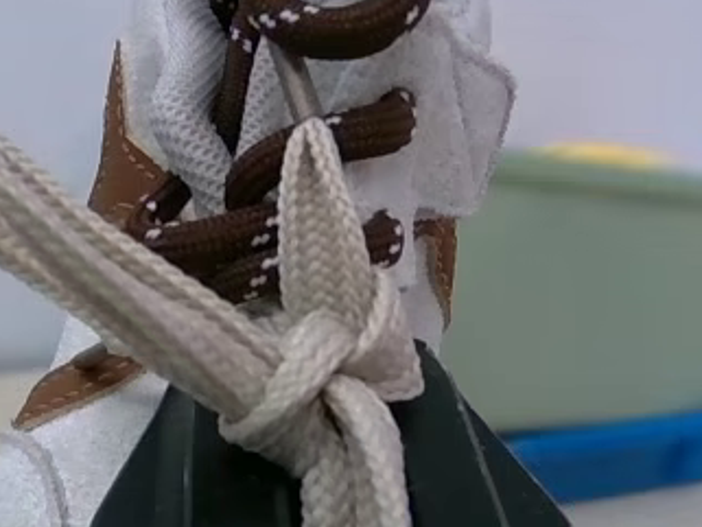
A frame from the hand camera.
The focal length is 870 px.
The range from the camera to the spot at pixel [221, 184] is 0.086 m.
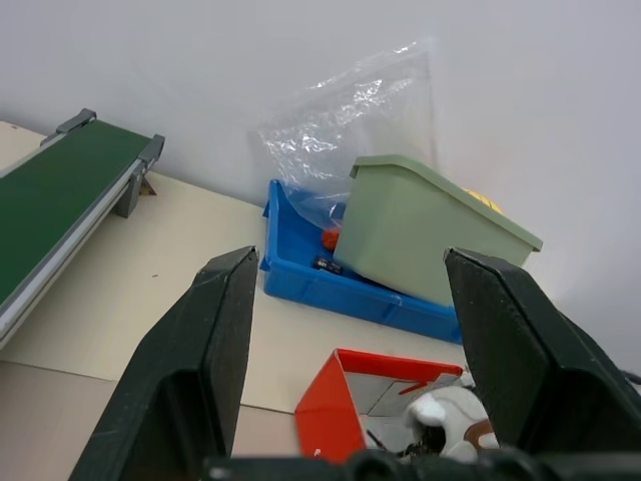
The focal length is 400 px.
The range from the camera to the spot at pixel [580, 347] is 0.062 m.
